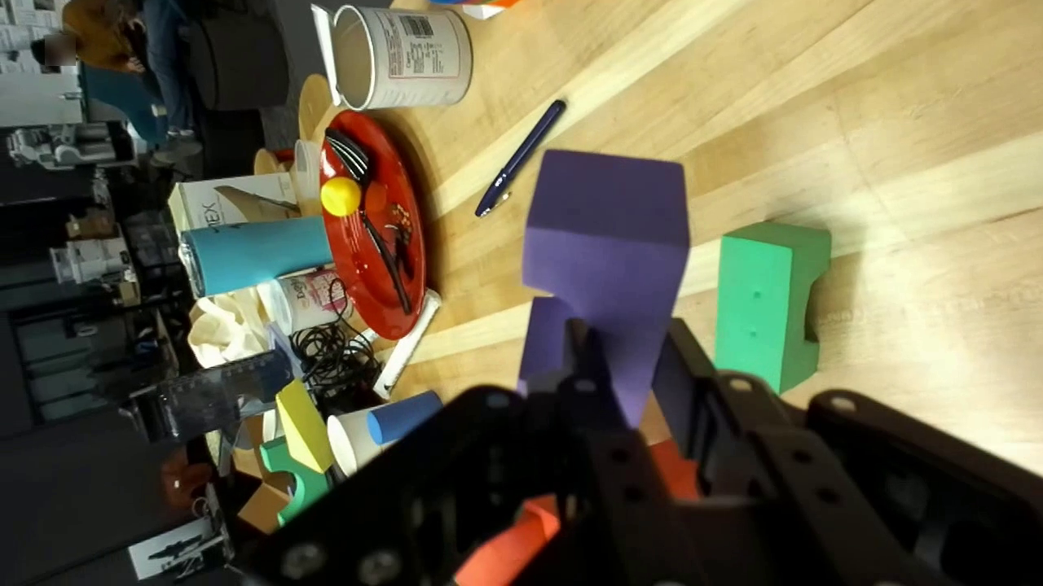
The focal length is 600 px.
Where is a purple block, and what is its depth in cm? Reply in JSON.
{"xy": [610, 260], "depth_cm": 14.7}
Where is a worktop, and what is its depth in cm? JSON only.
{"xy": [936, 163], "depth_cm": 24.5}
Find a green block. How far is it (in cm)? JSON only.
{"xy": [754, 313], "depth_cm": 28.6}
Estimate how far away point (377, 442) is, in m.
0.64
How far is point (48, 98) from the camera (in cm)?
383.9
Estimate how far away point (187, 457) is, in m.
5.43
